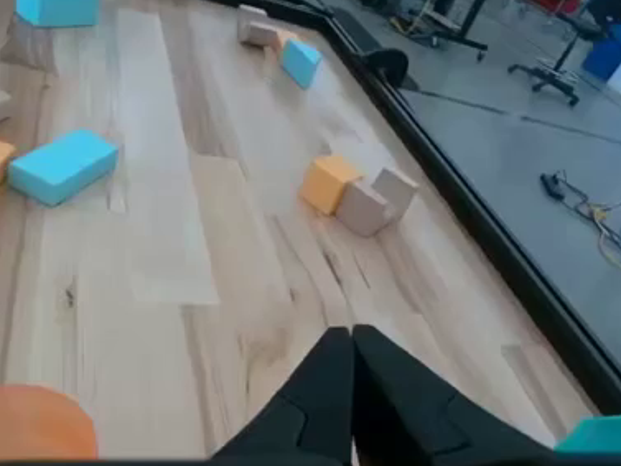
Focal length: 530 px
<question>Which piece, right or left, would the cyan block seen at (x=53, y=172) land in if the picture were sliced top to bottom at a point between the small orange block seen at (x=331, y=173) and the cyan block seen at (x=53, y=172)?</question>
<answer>left</answer>
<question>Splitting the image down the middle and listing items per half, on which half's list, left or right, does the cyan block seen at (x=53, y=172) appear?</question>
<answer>left</answer>
